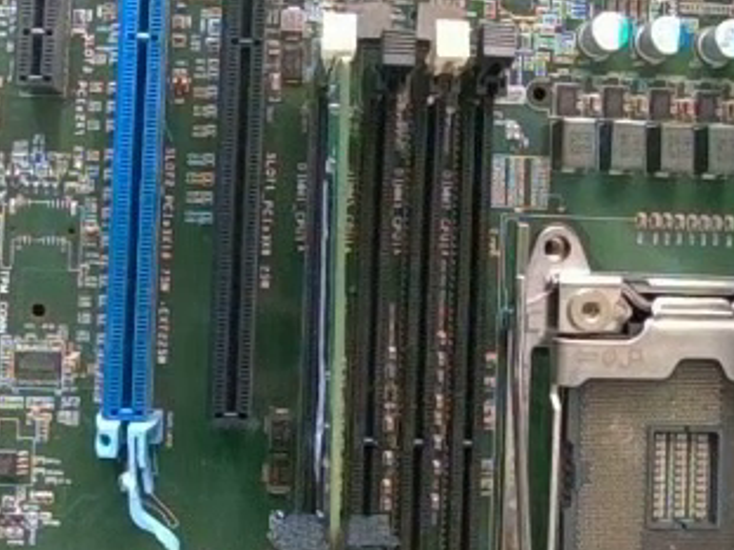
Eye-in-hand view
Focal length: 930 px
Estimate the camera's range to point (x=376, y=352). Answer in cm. 19.5
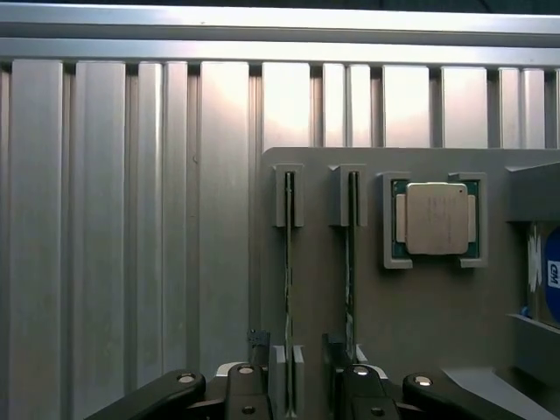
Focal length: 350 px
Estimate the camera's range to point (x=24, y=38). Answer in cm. 21.9
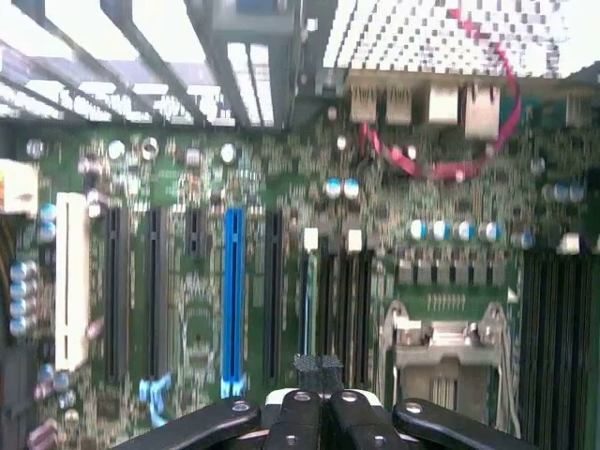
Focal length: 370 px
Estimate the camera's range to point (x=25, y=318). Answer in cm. 19.0
